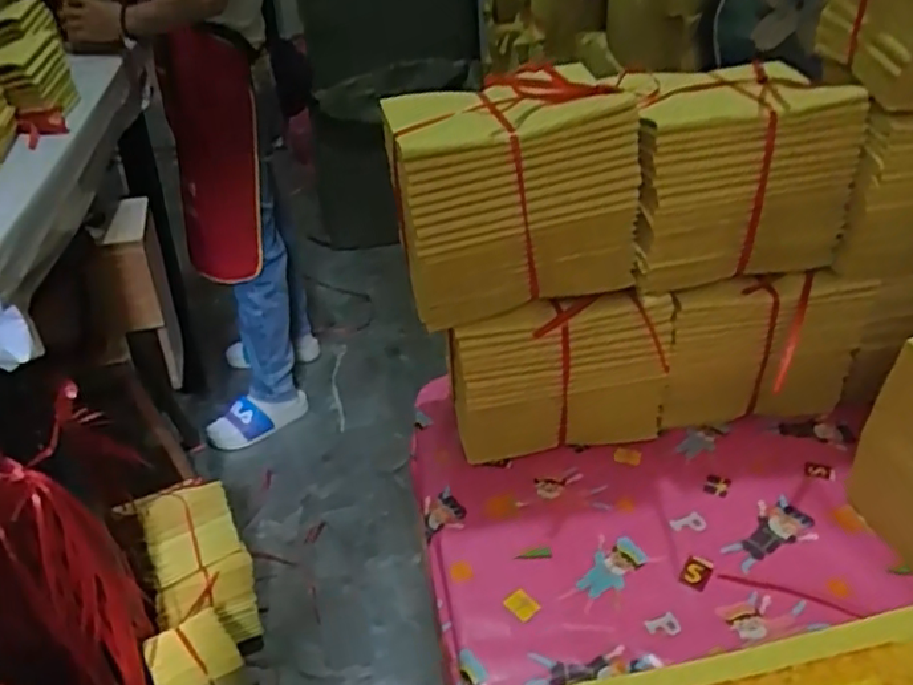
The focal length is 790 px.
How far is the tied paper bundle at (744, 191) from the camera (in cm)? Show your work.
Endpoints: (638, 152), (860, 152)
True size: about 16.8 cm
Size in pixels = 860 - 638 = 222 px
Depth = focal length * true size / size in pixels = 790 * 16.8 / 222 = 59.8 cm
